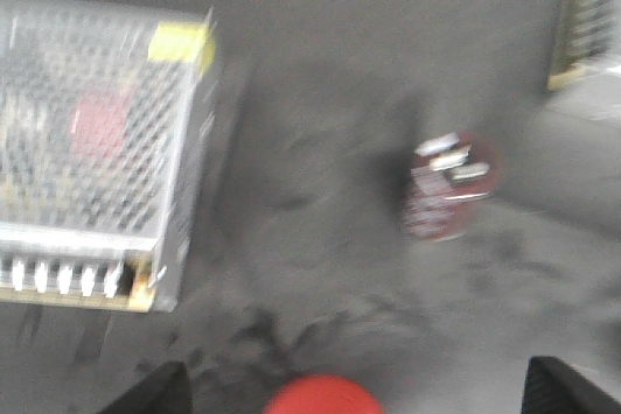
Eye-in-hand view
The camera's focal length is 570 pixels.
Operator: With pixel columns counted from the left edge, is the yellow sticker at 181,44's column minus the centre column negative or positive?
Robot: Negative
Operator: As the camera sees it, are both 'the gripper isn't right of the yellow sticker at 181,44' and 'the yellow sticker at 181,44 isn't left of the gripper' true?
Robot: No
